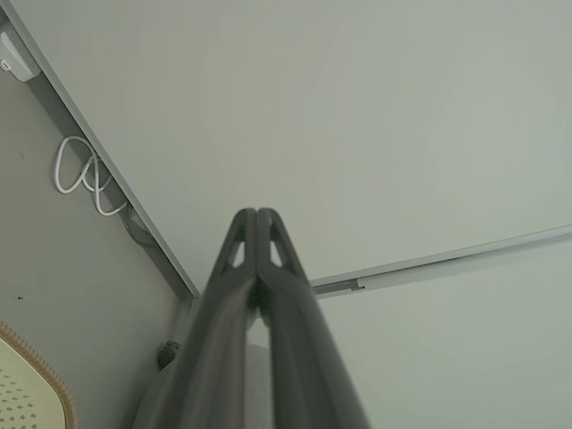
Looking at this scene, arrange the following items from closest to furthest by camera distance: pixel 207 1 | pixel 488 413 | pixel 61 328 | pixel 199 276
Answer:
pixel 207 1, pixel 61 328, pixel 199 276, pixel 488 413

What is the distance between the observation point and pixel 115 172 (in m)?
0.745

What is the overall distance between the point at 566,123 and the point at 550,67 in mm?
120

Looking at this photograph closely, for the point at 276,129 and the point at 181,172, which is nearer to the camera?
the point at 276,129

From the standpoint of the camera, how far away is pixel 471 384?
45.17 inches

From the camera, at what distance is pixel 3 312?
20.30 inches

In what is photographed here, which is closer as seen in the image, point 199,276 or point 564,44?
point 564,44

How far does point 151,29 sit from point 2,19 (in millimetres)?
312

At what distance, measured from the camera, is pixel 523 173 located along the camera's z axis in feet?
2.414

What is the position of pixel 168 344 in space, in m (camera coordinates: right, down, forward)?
(-0.287, 0.316, 0.886)

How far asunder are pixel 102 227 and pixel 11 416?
16.35 inches

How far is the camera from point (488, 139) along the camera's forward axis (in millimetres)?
696

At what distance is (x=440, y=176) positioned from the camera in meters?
0.743

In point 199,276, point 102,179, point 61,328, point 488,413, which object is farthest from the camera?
point 488,413

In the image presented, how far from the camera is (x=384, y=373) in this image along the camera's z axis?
3.739ft

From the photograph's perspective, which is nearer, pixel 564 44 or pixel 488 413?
pixel 564 44

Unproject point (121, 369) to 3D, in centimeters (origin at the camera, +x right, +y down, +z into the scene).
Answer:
(-33.2, 31.2, 72.7)

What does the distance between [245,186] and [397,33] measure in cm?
39.8

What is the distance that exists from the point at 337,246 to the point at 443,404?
763 millimetres

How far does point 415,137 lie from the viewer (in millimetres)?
694

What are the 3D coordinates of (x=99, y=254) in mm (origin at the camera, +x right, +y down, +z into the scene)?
(-388, 84, 740)

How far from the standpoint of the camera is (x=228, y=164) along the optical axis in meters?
0.731

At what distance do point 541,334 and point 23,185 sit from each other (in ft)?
4.127
